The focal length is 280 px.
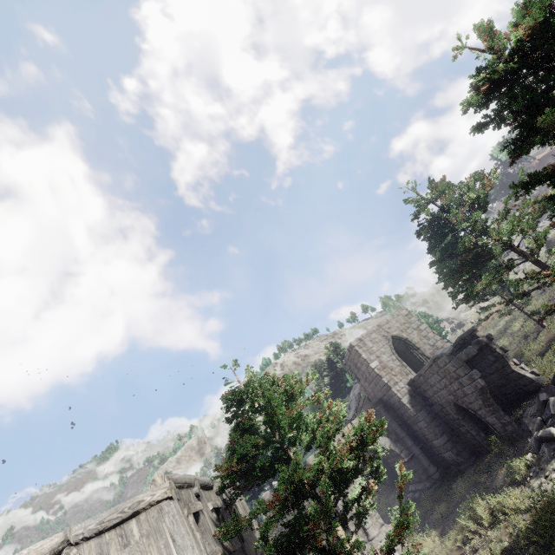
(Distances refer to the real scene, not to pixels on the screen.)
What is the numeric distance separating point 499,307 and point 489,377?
29903mm

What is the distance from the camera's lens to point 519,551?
892 cm

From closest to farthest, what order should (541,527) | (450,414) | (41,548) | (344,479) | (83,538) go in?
(41,548), (83,538), (344,479), (541,527), (450,414)

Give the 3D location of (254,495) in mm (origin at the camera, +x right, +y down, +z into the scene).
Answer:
(-3400, 32273, 41062)

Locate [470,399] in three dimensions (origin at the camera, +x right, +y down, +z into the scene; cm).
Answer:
(1030, 651, 1482)

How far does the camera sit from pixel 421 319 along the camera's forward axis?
55.3m

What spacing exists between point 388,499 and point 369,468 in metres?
20.1

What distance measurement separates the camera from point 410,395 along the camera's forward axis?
19.1 m

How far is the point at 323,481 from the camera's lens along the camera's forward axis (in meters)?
6.29

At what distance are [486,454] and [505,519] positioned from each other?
551 cm

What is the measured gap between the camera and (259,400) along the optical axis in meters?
8.36

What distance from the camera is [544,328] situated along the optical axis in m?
19.4

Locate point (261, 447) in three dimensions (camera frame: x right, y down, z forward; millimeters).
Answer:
(-481, 5109, 8320)

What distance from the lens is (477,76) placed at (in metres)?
7.45

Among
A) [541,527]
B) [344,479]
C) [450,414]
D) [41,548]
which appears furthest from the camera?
[450,414]

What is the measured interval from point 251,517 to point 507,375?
53.1ft

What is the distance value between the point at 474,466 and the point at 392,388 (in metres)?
5.63

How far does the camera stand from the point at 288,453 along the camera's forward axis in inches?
353

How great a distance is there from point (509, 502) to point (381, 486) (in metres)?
19.8

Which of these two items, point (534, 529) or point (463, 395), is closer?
point (534, 529)

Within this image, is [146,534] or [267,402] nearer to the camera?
[146,534]

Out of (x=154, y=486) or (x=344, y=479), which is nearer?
(x=154, y=486)

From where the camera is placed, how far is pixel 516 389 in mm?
15945
